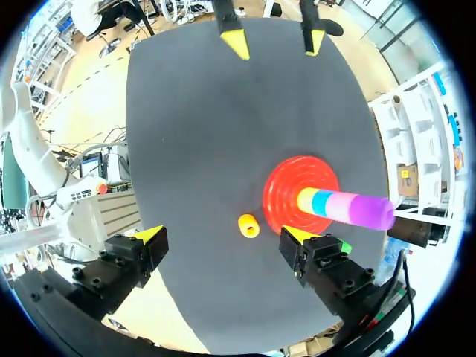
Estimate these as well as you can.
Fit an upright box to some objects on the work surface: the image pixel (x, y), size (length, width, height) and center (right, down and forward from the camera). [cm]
1. yellow cylinder: [248, 226]; [3.1, 2.9, 5.4]; [1.8, 8.0, 26.7] cm

